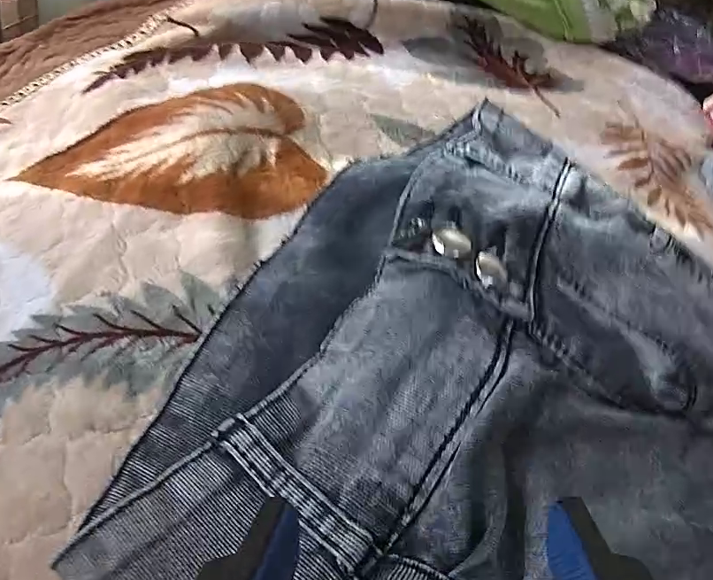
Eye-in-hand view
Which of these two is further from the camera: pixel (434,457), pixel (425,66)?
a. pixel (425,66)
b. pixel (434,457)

a.

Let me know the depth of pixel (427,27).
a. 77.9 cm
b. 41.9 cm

b.

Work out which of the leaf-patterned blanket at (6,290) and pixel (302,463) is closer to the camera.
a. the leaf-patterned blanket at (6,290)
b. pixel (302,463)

b.

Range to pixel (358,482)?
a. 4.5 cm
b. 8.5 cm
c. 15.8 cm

c.

